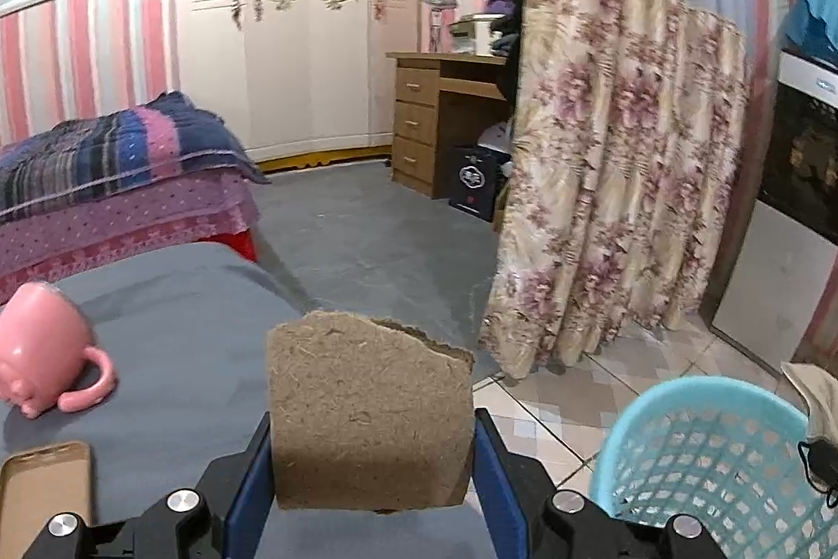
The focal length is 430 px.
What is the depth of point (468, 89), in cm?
161.1
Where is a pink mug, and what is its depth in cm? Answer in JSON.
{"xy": [40, 342], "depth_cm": 21.3}
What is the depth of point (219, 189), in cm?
104.0
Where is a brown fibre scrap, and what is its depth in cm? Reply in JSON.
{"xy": [372, 404], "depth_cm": 10.2}
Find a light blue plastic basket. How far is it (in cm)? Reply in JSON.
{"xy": [707, 448], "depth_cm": 26.0}
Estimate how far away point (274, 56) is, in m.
2.111
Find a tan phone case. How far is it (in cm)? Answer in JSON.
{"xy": [44, 481], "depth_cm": 17.8}
